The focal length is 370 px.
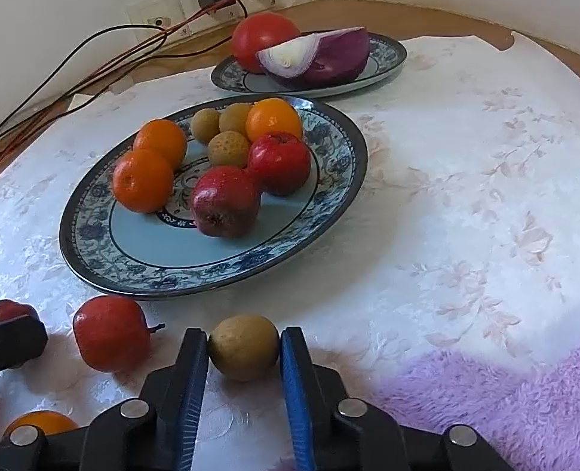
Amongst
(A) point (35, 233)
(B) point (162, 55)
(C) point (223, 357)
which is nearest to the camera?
(C) point (223, 357)

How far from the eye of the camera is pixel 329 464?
65mm

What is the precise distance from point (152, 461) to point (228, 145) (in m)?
0.17

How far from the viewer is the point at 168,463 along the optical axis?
0.201 feet

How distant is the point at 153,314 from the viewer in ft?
0.49

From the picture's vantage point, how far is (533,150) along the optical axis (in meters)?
0.19

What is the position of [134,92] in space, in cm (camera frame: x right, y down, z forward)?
(-18.1, -17.4, 38.7)

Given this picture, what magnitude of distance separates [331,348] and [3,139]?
1.863ft

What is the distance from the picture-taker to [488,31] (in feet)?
1.29

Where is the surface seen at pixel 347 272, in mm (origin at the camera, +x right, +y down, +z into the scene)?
(24, 15, 151)

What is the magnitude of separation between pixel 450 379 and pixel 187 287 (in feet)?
0.33

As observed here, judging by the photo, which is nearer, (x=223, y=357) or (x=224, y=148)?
(x=223, y=357)

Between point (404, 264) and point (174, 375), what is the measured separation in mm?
102

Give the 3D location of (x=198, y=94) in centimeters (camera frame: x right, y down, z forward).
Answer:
(-8.5, -13.7, 32.7)

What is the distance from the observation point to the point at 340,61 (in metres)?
0.23

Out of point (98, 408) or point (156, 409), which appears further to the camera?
point (98, 408)

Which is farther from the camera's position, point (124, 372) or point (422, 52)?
point (422, 52)

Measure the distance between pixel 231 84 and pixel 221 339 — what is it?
0.25 meters

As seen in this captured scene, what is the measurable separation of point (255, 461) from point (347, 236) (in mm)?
102

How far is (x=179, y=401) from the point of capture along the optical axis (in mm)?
79

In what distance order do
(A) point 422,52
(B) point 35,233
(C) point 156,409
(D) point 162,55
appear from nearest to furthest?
(C) point 156,409, (B) point 35,233, (A) point 422,52, (D) point 162,55

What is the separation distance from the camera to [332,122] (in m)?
0.21

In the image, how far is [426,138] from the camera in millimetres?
211
